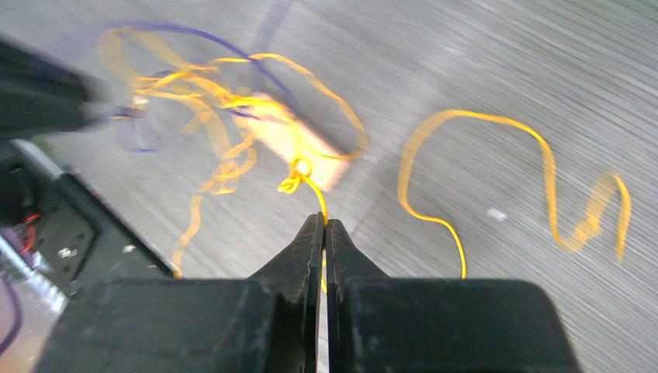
- I need the depth offset of the spot at (x=93, y=74) relative to the spot at (x=597, y=215), please.
- 0.11m
- I need the depth offset of the spot at (x=59, y=25) relative to the spot at (x=595, y=346), please.
- 0.11m
- I need the depth offset of the spot at (x=234, y=266) relative to the spot at (x=389, y=172), please.
- 0.05m
- Estimate depth: the spot at (x=250, y=127).
- 0.22m
- For the log: distance between the spot at (x=59, y=25) and the spot at (x=93, y=74)?
- 0.06m
- Can you measure the spot at (x=234, y=266) to the spot at (x=250, y=127)?
- 0.11m
